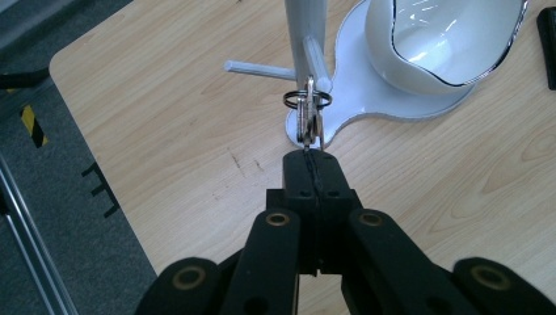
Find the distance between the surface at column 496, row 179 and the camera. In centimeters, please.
30.4
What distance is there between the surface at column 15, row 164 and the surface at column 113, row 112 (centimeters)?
105.4
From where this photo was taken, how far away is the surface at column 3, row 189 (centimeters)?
105.6
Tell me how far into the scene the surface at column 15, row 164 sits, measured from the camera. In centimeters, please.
107.1
